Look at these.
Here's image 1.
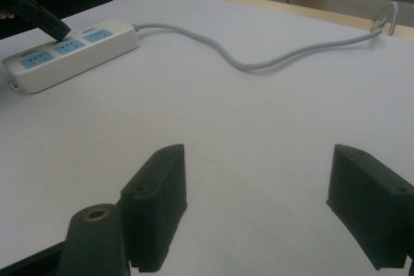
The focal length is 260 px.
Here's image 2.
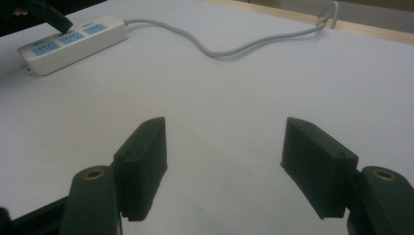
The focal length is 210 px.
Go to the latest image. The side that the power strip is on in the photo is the left.
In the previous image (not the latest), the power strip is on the left.
